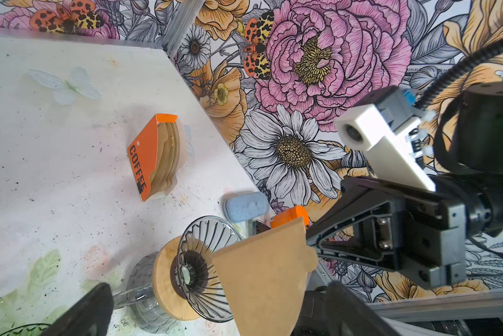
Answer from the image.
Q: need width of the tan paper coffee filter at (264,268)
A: Maybe 0.070 m.
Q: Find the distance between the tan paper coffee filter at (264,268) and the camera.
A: It's roughly 0.190 m from the lens.
